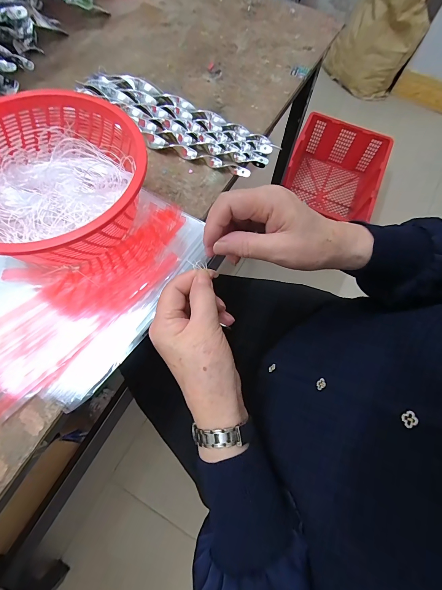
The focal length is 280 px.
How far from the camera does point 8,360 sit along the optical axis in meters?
0.249

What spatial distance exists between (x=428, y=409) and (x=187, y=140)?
381 millimetres

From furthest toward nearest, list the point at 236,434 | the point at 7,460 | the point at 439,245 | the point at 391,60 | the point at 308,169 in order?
the point at 391,60 > the point at 308,169 > the point at 439,245 > the point at 7,460 > the point at 236,434

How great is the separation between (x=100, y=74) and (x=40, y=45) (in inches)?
5.96

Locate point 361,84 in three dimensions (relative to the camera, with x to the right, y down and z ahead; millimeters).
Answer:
(770, -1153, 1521)

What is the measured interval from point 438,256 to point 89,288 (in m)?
0.347

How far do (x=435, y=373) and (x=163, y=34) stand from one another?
2.042 feet

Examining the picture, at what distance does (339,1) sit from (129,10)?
1618mm

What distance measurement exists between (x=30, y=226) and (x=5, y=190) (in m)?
0.042

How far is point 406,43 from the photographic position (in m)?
1.386

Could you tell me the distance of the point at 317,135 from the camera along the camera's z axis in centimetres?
124.7

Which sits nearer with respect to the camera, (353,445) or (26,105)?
(353,445)

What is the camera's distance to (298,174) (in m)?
1.282

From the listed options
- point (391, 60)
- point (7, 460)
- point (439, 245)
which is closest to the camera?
point (7, 460)

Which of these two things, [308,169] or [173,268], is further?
[308,169]

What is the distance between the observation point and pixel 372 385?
23.1 centimetres

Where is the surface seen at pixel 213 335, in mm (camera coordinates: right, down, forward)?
(-6, 32, 220)

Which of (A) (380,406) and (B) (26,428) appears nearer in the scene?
(A) (380,406)

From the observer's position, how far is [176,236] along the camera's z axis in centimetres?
30.9

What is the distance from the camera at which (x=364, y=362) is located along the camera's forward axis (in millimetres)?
255

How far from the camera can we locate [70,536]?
0.847 metres

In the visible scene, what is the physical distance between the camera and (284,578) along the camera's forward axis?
0.181 metres

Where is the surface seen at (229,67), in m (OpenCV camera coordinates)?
(0.014, -0.360, 0.439)
